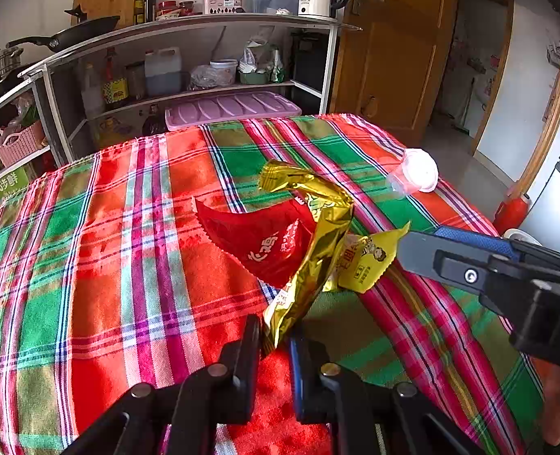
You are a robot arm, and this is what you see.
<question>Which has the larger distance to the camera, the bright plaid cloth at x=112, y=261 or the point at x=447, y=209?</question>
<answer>the point at x=447, y=209</answer>
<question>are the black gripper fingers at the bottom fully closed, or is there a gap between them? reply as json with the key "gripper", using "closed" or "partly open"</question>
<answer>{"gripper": "partly open"}</answer>
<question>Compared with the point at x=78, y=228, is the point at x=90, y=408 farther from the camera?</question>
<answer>no</answer>
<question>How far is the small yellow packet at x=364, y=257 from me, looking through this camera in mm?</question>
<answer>about 119 mm</answer>
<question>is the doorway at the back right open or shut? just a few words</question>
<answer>it's open</answer>
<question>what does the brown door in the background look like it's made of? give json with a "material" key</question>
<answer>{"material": "wood"}</answer>
